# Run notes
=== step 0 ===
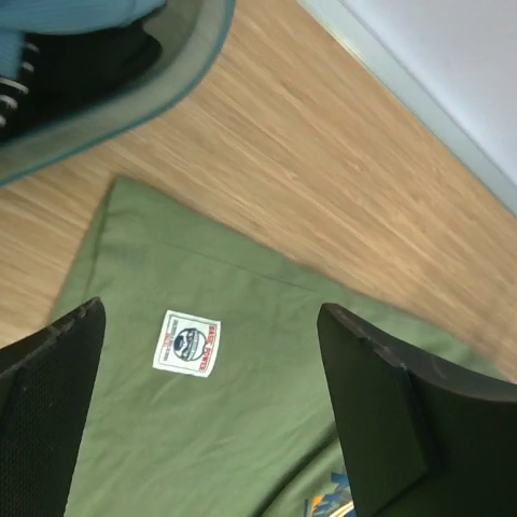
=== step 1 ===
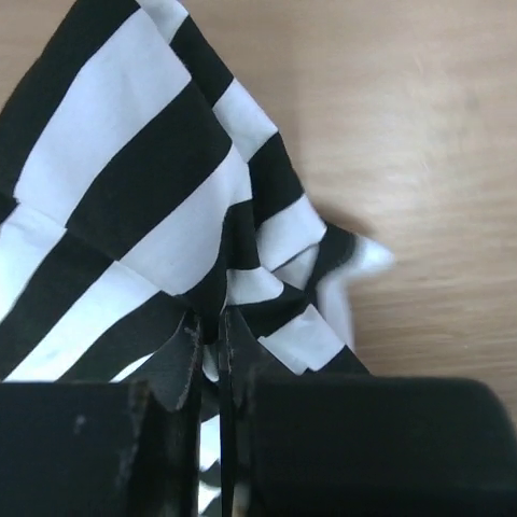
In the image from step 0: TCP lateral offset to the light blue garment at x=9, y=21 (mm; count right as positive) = -65
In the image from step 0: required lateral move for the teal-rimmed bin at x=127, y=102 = left
